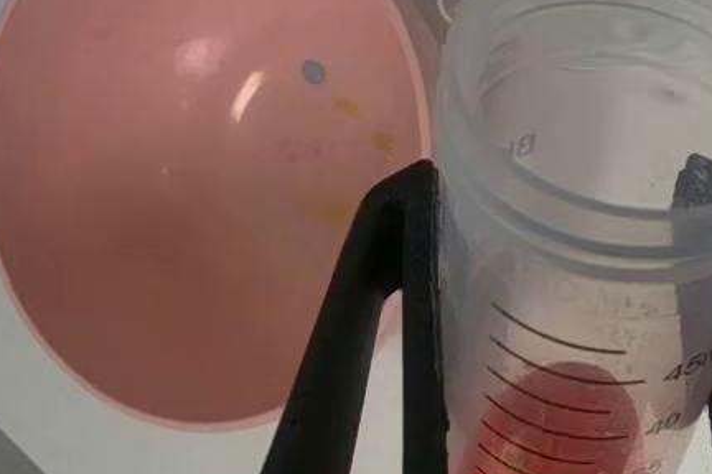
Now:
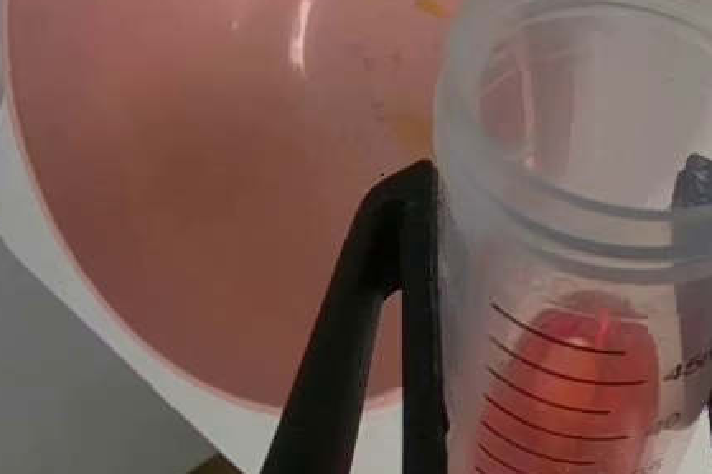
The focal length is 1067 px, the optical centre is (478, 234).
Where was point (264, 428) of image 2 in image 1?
out of view
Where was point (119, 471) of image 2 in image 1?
out of view
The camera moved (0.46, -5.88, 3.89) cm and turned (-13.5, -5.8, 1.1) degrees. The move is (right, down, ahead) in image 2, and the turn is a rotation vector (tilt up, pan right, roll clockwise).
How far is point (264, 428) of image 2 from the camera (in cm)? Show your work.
In image 1: out of view, so can't triangulate
Estimated depth ≈ 38.3 cm
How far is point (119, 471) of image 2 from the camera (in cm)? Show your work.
In image 1: out of view, so can't triangulate
Estimated depth ≈ 76.7 cm
